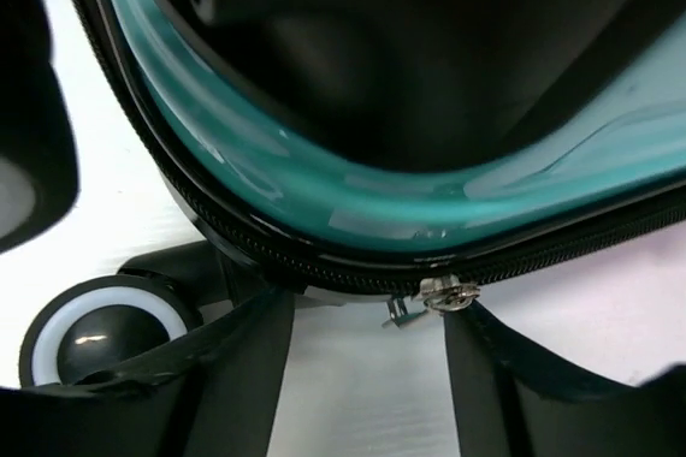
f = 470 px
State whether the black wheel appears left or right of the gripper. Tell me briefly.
Left, judging by the image.
